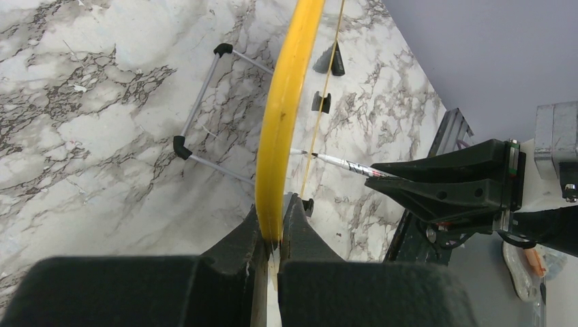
Range to pixel (266,190) in centimeters? Return JSON.
Answer: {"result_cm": 7.9}
Range to pixel (427,39) in centimeters? Return JSON.
Answer: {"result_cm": 69.7}
Range to pixel (469,199) in centimeters? Return JSON.
Answer: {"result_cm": 24.0}
Range to pixel (382,197) in centimeters? Return JSON.
Answer: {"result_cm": 48.3}
